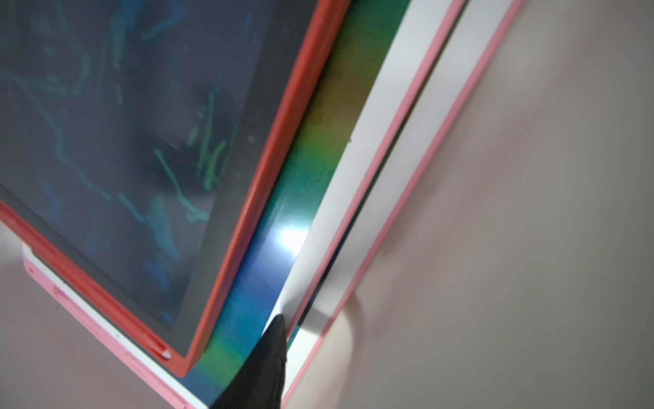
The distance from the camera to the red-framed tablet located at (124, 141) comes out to 8.1 centimetres.
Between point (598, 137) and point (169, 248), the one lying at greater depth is point (169, 248).
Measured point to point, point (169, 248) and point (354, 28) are 9.9 centimetres apart.
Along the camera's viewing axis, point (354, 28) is 6.0 centimetres out.
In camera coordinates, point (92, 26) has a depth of 7.2 centimetres.
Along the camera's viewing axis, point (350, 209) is 7.6 centimetres out.
